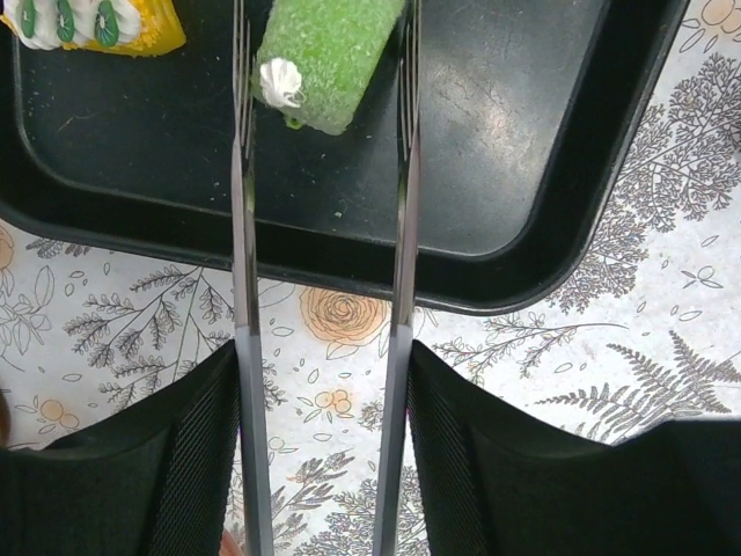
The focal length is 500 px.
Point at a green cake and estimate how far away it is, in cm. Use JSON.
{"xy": [328, 52], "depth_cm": 14.1}
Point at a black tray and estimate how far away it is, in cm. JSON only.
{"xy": [490, 249], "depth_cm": 21.2}
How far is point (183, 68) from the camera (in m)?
0.187
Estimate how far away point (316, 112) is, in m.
0.153
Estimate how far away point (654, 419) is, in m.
0.247
